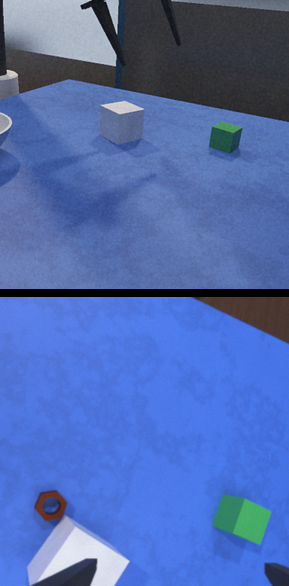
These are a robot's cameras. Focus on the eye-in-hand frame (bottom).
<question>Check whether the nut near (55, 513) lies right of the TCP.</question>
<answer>No</answer>
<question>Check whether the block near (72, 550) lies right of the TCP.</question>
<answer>No</answer>
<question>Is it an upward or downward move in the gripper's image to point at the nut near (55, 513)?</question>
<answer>up</answer>
